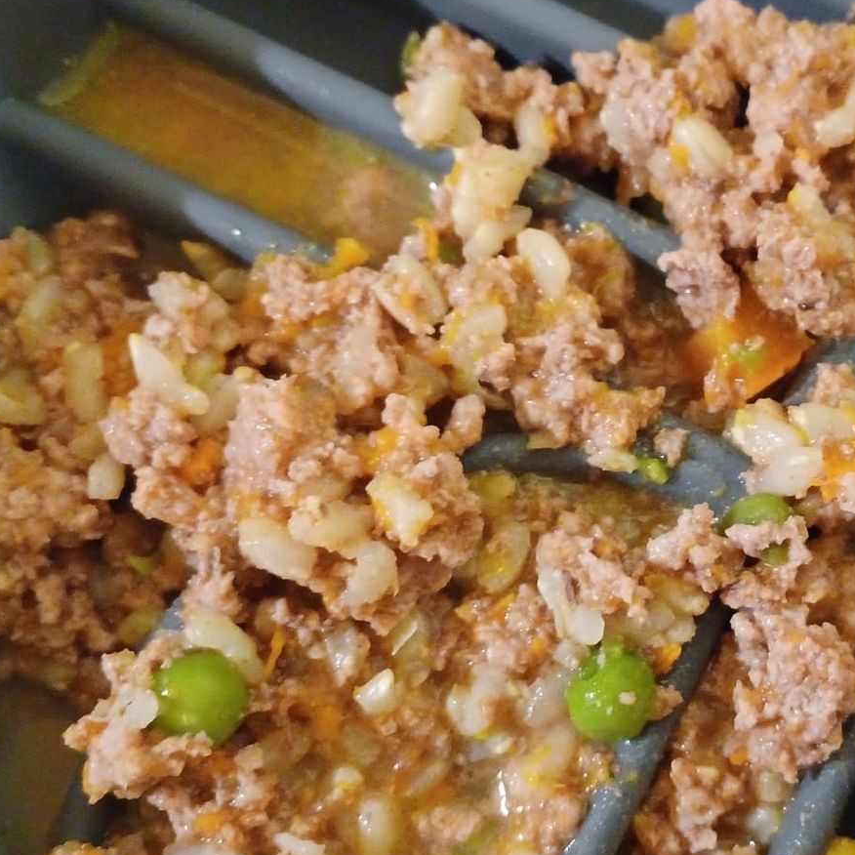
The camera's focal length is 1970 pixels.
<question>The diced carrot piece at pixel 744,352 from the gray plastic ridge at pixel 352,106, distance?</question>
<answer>1.8 inches or so.</answer>
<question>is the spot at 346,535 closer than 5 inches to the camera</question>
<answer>no</answer>
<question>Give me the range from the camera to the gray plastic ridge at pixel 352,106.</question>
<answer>7.6 inches or so.</answer>
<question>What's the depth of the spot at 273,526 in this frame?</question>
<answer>6.9 inches, roughly.</answer>
